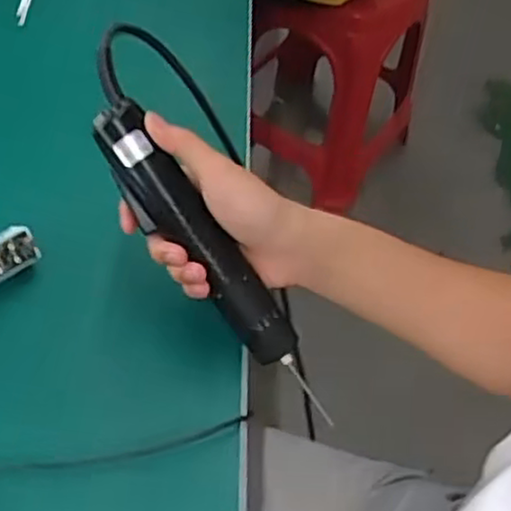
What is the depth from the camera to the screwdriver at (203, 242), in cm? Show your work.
Edges: (108, 106), (330, 426)
Actual size across the line of sight: about 26.0 cm
Size in the image = sqrt((330 - 108)^2 + (426 - 106)^2) = 389 px
Focal length: about 710 px
Depth = focal length * actual size / size in the image = 710 * 26.0 / 389 = 47.5 cm
